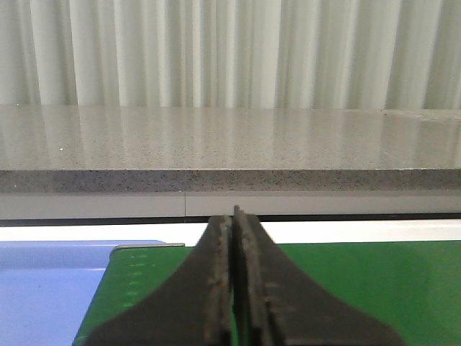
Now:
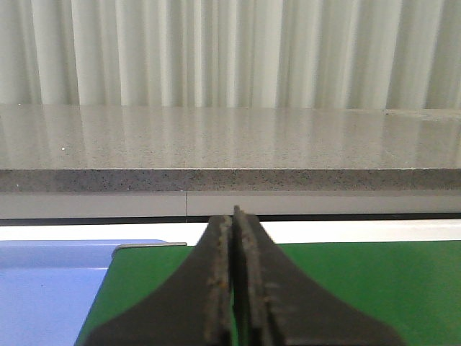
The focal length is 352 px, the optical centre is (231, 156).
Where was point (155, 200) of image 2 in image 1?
[154, 200]
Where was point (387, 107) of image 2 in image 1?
[386, 108]
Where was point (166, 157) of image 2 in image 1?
[164, 157]
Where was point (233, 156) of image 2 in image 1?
[231, 157]
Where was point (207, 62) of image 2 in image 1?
[206, 62]
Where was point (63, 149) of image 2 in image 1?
[61, 150]
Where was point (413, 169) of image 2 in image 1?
[411, 169]
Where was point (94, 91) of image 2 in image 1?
[93, 91]
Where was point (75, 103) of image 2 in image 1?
[74, 103]
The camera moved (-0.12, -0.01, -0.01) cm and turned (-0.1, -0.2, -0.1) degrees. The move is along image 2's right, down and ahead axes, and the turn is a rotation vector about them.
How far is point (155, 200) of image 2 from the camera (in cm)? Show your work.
In image 1: (154, 200)
Lens distortion: small
Corrected for the turn = (154, 200) rotated by (0.1, 0.2, 0.1) degrees = (155, 199)
Disparity in y = 199 - 200 = -1 px, too small to triangulate
Depth by eye ≈ 57.3 cm
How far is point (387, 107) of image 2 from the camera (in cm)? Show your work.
In image 1: (386, 108)
Lens distortion: small
Corrected for the turn = (386, 108) rotated by (0.1, 0.2, 0.1) degrees = (388, 108)
Disparity in x = 388 - 387 = 1 px, too small to triangulate
Depth by eye ≈ 113.2 cm
